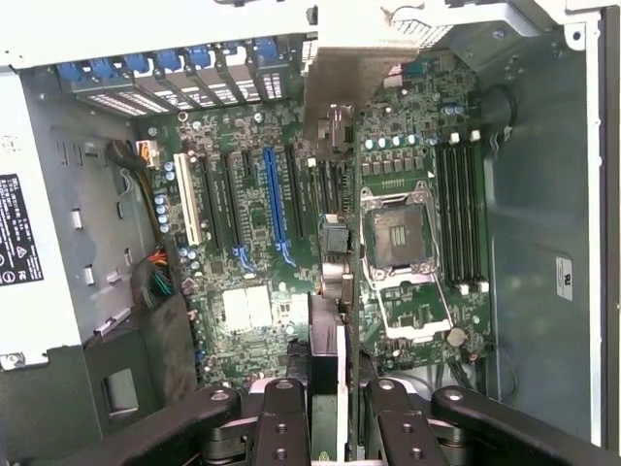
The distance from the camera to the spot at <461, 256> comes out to 383 millimetres.
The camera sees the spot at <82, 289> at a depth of 245 millimetres.
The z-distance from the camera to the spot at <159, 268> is 343 millimetres.
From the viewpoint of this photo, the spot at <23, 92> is 212 millimetres away.
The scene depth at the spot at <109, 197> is 298 millimetres.
